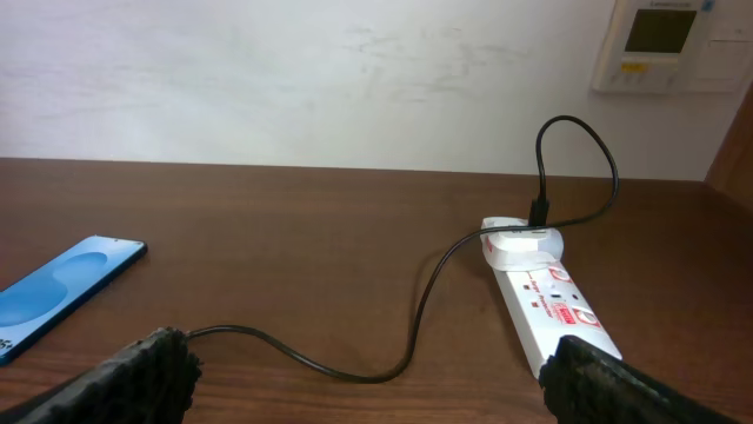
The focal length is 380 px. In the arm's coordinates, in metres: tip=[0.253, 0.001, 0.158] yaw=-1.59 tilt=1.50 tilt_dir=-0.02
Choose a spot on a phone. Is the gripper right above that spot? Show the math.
Phone: pixel (45, 296)
Spot straight below the gripper: below the picture
Gap right in the picture ~ -0.286 m
Gap up in the picture ~ 0.189 m
Picture right, in the arm's axes = (cos(yaw), sin(yaw)) = (cos(-1.59), sin(-1.59)) = (-0.019, -1.000)
Picture up, in the arm's axes = (-sin(yaw), cos(yaw)) = (1.000, -0.019)
Move = gap right * picture right + gap up * picture up = -0.286 * (-0.019, -1.000) + 0.189 * (1.000, -0.019) = (0.194, 0.282) m
Goal = tip + move = (0.253, 0.001) + (0.194, 0.282) = (0.447, 0.283) m
Distance to move = sqrt(0.194**2 + 0.282**2) = 0.342 m
Lined up (within 0.02 m)? 0.342 >= 0.02, so no
